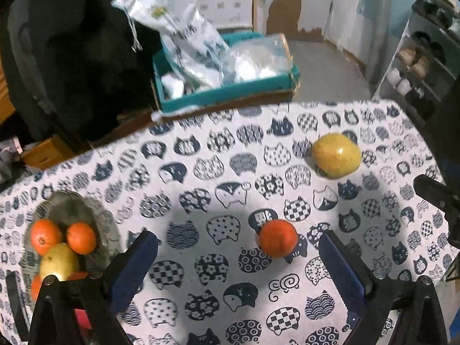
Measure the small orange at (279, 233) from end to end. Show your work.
Real span ≈ 4.4 cm
Edge pixels: (268, 256), (286, 220)
Span in the image = √((286 - 268)² + (256 - 220)²) = 40 px
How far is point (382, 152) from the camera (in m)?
0.301
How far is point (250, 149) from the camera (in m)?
0.289
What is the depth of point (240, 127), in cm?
29.4
